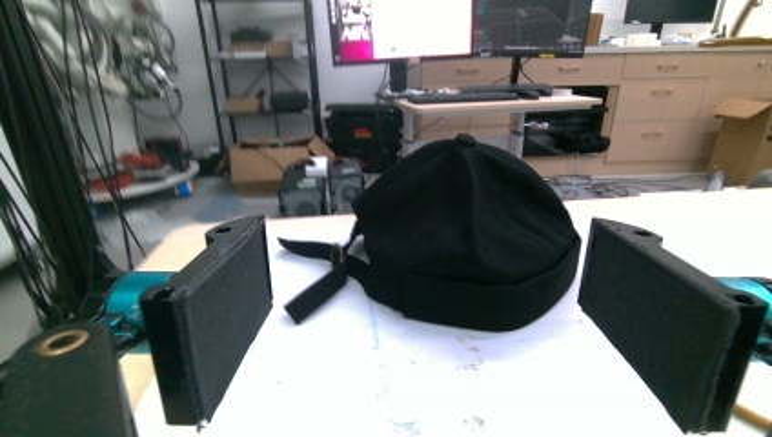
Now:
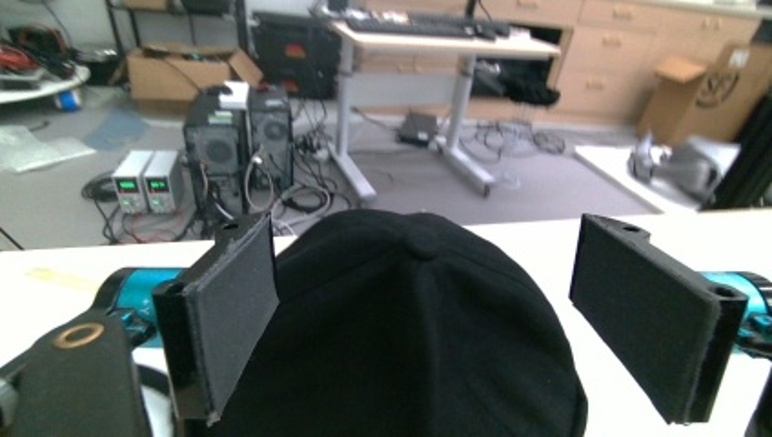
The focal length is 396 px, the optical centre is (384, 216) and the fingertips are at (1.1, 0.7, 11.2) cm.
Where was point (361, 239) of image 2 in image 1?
[428, 148]
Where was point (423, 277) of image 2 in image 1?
[468, 153]
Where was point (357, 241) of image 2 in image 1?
[426, 149]
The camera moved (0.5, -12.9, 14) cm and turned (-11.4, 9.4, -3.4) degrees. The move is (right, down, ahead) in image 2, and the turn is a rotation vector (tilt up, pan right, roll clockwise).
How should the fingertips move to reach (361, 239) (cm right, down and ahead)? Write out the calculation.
Match in image 1: (428, 148)
Lens distortion: small
Without the rotation = (428, 148) rotated by (11.4, -9.4, 3.4) degrees = (370, 64)
Shift in y = 64 − 239 = -175 px
Pixels from centre = 64 − 216 = -152 px
Depth = (focal length × move down − pixels from centre × move ahead) / shift = (396 × (-12.9) − (-152) × 14) / (-175) = (-5108.4 − (-2128)) / (-175) = -2980.4 / (-175) = 17.0 cm
Right of the camera = (x − centre x) × depth / focal length = (361 − 384) × 17.0 / 396 = -1.0 cm
Down from the camera = (y − centre y) × depth / focal length = (239 − 216) × 17.0 / 396 = 1.0 cm
Offset = (right, down, depth) − fingertips = (-1.0, 1.0, 17.0) − (1.1, 0.7, 11.2) = (-2.1, 0.3, 5.8) cm
Between the fingers? no
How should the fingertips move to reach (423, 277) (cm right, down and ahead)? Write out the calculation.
Match in image 1: (468, 153)
Lens distortion: small
Without the rotation = (468, 153) rotated by (11.4, -9.4, 3.4) degrees = (410, 74)
Shift in y = 74 − 277 = -203 px
Pixels from centre = 74 − 216 = -142 px
Depth = (focal length × move down − pixels from centre × move ahead) / shift = (396 × (-12.9) − (-142) × 14) / (-203) = (-5108.4 − (-1988)) / (-203) = -3120.4 / (-203) = 15.4 cm
Right of the camera = (x − centre x) × depth / focal length = (423 − 384) × 15.4 / 396 = 1.5 cm
Down from the camera = (y − centre y) × depth / focal length = (277 − 216) × 15.4 / 396 = 2.4 cm
Offset = (right, down, depth) − fingertips = (1.5, 2.4, 15.4) − (1.1, 0.7, 11.2) = (0.4, 1.7, 4.2) cm
Between the fingers? no
